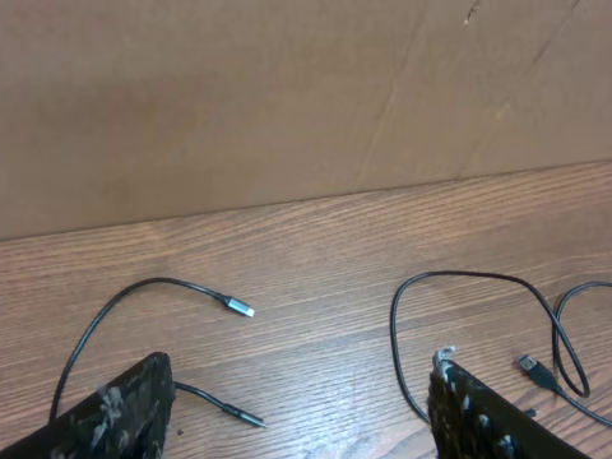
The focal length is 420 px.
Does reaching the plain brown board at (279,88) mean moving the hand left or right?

left

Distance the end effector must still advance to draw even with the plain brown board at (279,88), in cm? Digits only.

28.7

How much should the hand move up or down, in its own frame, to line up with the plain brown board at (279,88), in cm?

2.7 up

